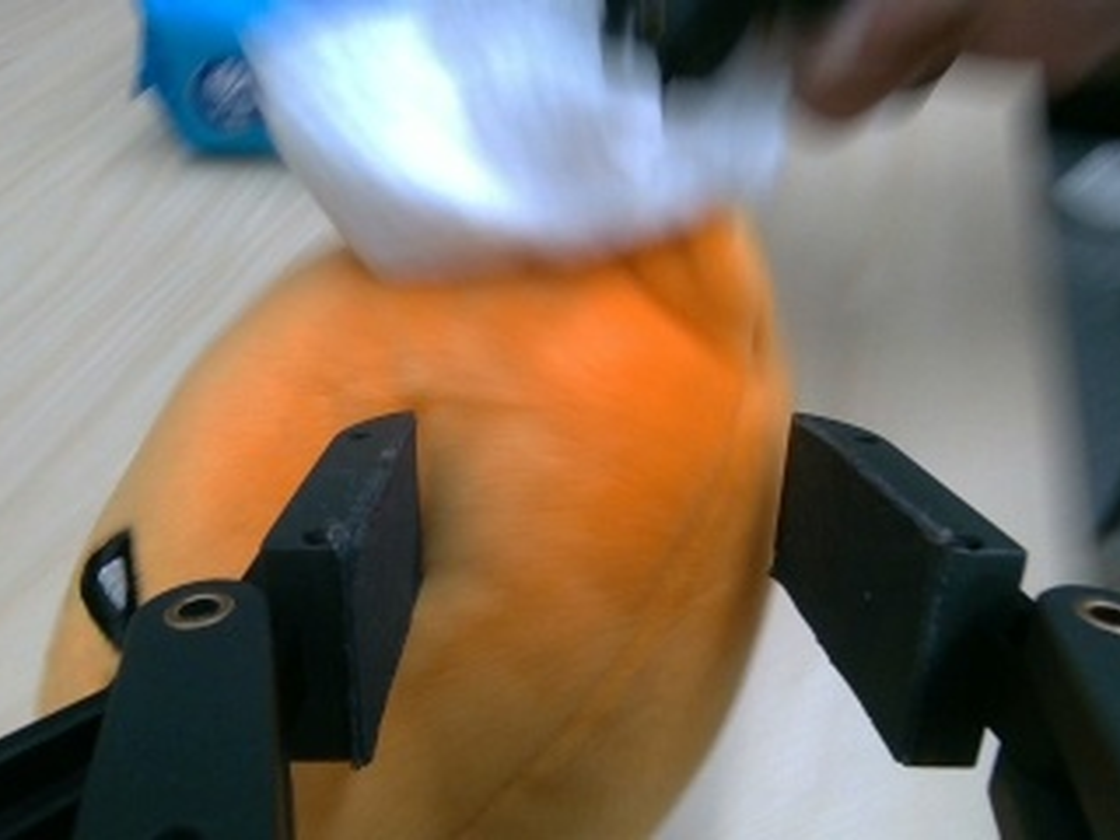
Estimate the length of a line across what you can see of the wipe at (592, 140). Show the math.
True size ≈ 9.0 cm
Edges: (274, 140), (782, 140)
Size in the image = 782 - 274 = 508 px
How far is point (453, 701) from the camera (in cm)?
8.5
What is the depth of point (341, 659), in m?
0.067
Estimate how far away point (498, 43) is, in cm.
11.7
